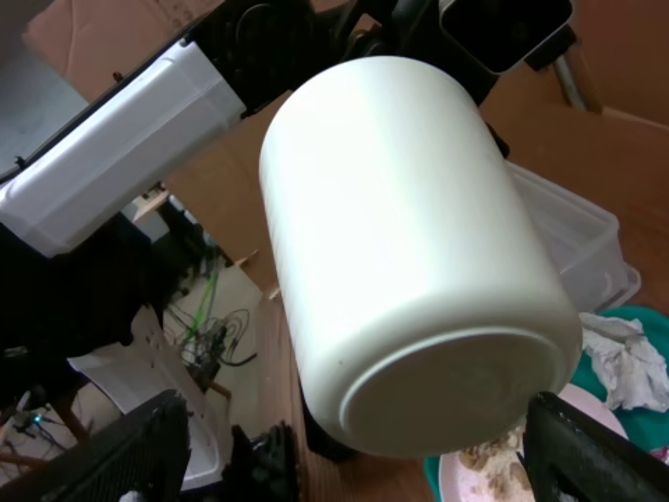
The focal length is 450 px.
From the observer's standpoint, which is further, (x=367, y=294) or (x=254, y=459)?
(x=254, y=459)

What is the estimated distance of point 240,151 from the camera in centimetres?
85.6

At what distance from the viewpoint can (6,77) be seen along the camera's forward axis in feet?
9.02

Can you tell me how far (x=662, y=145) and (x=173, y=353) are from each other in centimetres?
73.9

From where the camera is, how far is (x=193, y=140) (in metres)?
0.28

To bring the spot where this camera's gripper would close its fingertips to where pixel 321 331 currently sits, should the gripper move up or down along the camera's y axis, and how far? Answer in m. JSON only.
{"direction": "up", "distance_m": 0.019}

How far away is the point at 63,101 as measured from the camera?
2.85 m

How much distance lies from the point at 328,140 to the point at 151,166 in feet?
0.72

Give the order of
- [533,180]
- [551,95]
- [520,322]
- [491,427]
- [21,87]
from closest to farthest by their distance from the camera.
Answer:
[520,322], [491,427], [533,180], [551,95], [21,87]

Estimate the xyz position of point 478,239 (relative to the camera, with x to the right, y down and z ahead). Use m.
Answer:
(0.028, -0.002, 0.086)

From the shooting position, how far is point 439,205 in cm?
9.0

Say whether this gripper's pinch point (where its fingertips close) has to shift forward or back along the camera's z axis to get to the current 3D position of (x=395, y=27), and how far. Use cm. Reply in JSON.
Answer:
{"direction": "forward", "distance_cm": 15.5}

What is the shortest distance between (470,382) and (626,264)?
536 mm

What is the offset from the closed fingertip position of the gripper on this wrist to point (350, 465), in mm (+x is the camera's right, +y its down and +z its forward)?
(17, 239, 481)

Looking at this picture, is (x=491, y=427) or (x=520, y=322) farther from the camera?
(x=491, y=427)

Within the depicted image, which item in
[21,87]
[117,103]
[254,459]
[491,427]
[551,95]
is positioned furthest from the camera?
[21,87]

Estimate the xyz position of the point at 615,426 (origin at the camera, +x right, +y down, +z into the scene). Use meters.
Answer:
(0.257, 0.160, 0.400)

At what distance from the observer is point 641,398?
39.6 centimetres

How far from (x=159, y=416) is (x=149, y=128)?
23.4cm

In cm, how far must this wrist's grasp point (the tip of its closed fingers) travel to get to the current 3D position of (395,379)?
1.8

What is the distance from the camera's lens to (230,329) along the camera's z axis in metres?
2.22

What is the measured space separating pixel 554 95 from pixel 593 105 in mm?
132

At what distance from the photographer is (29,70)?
275.9 centimetres

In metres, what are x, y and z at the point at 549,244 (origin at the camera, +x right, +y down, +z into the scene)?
(0.313, -0.009, 0.640)

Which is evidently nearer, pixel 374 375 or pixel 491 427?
pixel 374 375

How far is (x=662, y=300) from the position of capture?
0.49m

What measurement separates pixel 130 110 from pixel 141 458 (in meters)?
0.24
